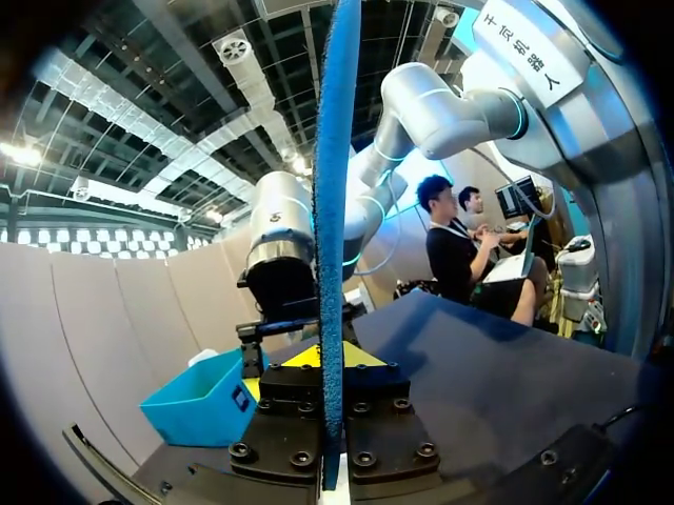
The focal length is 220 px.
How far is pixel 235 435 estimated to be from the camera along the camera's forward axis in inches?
12.72

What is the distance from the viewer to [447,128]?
27.1 centimetres

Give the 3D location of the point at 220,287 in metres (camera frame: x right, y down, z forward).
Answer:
(-1.366, 0.359, 2.403)

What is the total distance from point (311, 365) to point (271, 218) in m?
0.244

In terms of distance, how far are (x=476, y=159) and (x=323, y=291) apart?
2.785 metres

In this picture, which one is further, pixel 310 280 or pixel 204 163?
pixel 204 163

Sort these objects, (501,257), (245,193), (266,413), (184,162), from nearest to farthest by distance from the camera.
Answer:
(266,413) → (501,257) → (184,162) → (245,193)

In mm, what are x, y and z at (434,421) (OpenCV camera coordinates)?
(151, 249, 245)

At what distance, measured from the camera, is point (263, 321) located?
0.791 feet

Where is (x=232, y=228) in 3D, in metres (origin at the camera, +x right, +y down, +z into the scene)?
(-4.145, -1.168, 8.282)

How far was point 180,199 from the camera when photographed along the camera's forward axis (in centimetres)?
628.3

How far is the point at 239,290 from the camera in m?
2.551

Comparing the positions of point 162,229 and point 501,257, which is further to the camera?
point 162,229

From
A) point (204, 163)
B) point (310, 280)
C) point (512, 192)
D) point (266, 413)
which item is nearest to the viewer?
point (266, 413)

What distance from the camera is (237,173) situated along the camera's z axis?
252.74 inches

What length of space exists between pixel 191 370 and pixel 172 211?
7768mm

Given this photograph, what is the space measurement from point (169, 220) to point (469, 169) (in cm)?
871.2

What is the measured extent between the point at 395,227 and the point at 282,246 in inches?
75.61

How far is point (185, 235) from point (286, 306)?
882.6 cm

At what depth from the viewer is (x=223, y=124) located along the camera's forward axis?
14.210 feet

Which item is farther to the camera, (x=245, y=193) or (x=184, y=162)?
(x=245, y=193)

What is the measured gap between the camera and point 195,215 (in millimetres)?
7031

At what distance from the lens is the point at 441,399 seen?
11.24 inches
